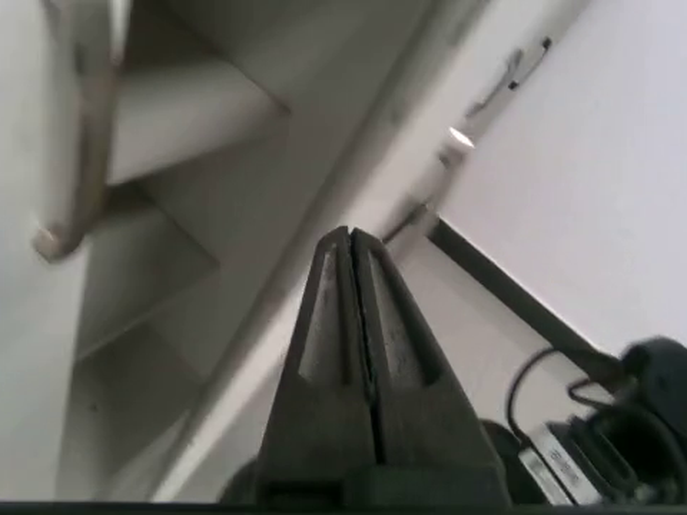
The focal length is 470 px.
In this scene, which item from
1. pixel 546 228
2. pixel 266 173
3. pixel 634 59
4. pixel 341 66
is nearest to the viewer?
pixel 341 66

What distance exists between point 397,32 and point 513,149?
68.2cm

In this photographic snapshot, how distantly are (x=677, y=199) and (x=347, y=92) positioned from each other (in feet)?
2.444

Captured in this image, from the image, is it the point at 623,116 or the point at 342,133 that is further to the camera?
the point at 623,116

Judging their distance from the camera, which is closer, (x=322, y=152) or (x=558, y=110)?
(x=322, y=152)

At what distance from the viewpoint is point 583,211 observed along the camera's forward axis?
0.934m

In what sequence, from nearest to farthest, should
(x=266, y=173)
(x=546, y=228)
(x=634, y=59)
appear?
1. (x=266, y=173)
2. (x=634, y=59)
3. (x=546, y=228)

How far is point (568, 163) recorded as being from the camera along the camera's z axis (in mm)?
913

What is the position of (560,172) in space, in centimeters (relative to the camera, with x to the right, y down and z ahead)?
(41.1, -16.3, 92.7)

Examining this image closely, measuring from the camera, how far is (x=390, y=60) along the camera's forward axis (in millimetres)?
353

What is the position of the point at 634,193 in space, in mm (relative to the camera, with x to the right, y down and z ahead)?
(520, -114, 878)

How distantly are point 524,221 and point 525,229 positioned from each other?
0.063 ft

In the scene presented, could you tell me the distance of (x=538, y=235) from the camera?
3.268 ft

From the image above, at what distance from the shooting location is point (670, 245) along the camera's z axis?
884 millimetres

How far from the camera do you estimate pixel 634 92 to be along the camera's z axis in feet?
2.651

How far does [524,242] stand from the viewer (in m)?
1.018

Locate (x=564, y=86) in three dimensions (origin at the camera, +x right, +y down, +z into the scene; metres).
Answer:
(0.386, -0.301, 0.854)

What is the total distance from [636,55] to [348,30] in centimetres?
64.9

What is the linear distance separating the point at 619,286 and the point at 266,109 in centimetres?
83.3

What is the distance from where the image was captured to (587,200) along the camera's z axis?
923 mm

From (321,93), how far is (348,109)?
0.027m

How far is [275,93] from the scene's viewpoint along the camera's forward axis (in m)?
0.404

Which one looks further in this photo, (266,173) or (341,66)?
(266,173)
